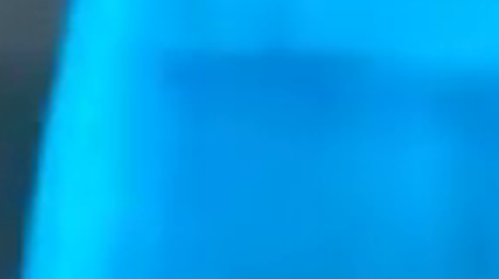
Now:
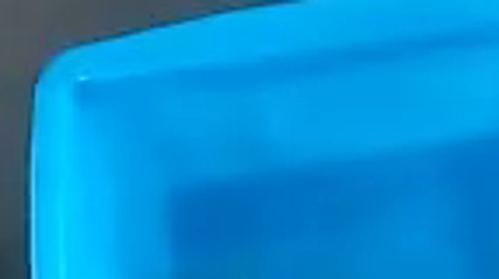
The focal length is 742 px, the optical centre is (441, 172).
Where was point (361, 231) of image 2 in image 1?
[346, 138]
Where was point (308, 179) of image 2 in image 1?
[307, 74]
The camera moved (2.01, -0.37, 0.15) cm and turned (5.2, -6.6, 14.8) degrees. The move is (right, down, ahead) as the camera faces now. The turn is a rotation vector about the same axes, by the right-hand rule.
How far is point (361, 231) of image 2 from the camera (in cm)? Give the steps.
Match in image 1: (346, 138)
Lens distortion: small
With the camera's turn undone = (346, 138) rotated by (-5.2, 6.6, -14.8) degrees = (434, 219)
Parallax in x = 434 - 361 = 73 px
Pixels from centre = 434 - 441 = -7 px
Depth = (focal length × move right - pixels from centre × move ahead) / parallax = (742 × 2.01 - (-7) × 0.15) / 73 = (1491.42 - (-1.05)) / 73 = 1492.47 / 73 = 20.4 cm
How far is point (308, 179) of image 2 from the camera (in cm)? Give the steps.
Match in image 1: (307, 74)
Lens distortion: small
With the camera's turn undone = (307, 74) rotated by (-5.2, 6.6, -14.8) degrees = (382, 168)
Parallax in x = 382 - 308 = 74 px
Pixels from centre = 382 - 441 = -59 px
Depth = (focal length × move right - pixels from centre × move ahead) / parallax = (742 × 2.01 - (-59) × 0.15) / 74 = (1491.42 - (-8.85)) / 74 = 1500.27 / 74 = 20.3 cm
